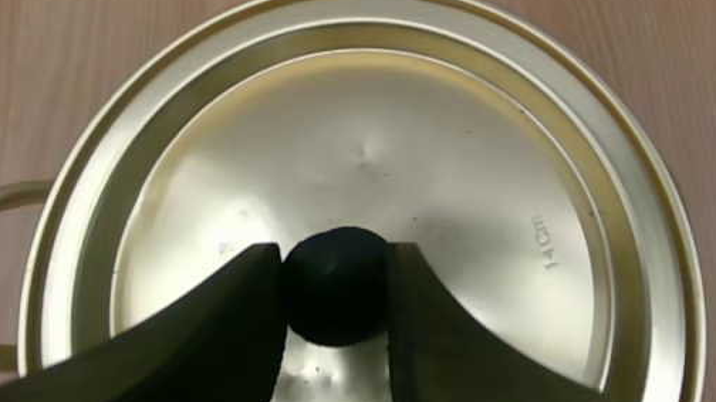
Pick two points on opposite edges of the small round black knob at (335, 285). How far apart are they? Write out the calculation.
Physical span: about 2.5 cm
Edges: (335, 229), (335, 347)
Span in pixels = 347 - 229 = 118 px
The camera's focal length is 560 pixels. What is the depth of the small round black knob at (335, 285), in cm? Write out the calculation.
Distance from the camera = focal length * physical span / span in pixels = 560 * 2.5 / 118 = 11.9 cm
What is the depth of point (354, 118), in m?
0.15
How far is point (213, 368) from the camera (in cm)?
8.3
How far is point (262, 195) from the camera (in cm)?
14.6
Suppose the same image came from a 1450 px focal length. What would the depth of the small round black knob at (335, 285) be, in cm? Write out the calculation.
Distance from the camera = focal length * physical span / span in pixels = 1450 * 2.5 / 118 = 30.7 cm
